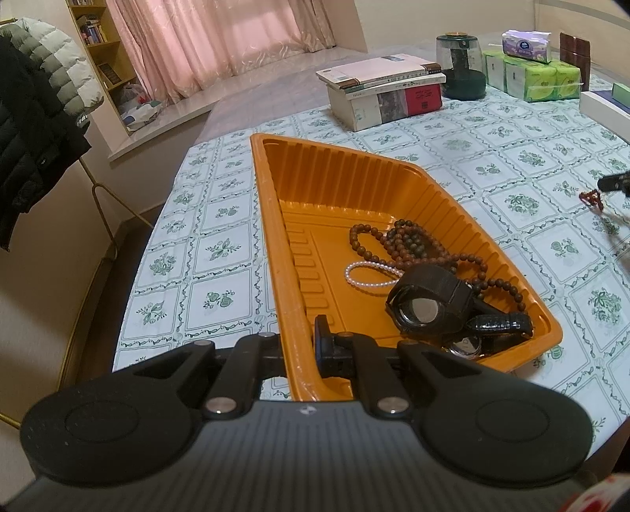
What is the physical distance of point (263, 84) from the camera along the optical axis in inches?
43.71

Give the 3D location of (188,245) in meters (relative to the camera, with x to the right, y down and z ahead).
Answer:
(-0.171, -0.006, 0.402)

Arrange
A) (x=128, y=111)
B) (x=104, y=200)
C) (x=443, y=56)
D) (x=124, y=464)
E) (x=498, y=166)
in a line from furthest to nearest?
(x=128, y=111), (x=104, y=200), (x=443, y=56), (x=498, y=166), (x=124, y=464)

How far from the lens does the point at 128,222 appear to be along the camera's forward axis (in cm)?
151.8

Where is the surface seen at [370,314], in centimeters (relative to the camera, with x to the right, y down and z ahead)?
(4.7, 4.8, 21.2)

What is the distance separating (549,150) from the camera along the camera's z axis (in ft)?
1.125

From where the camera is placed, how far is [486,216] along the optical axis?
0.297m

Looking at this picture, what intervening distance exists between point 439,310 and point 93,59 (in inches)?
89.60

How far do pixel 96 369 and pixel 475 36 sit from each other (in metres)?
2.406

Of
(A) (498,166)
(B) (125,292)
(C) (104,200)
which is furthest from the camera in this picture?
(C) (104,200)

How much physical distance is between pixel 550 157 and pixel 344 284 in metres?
0.416

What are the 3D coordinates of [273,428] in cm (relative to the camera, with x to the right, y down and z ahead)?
(-0.7, 3.8, 5.3)

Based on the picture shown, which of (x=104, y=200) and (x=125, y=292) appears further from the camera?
(x=104, y=200)

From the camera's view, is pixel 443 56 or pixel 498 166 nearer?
pixel 498 166

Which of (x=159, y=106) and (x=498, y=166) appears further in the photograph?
(x=159, y=106)

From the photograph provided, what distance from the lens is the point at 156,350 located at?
28.2cm

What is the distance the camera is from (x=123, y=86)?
1503mm

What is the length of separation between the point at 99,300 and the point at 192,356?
58.43 inches

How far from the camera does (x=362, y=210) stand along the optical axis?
0.325 metres

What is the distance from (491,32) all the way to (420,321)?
1789 mm

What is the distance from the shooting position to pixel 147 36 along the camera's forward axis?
4.529 feet

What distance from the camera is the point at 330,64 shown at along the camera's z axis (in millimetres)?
1129

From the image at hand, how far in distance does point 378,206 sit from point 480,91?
48.5cm
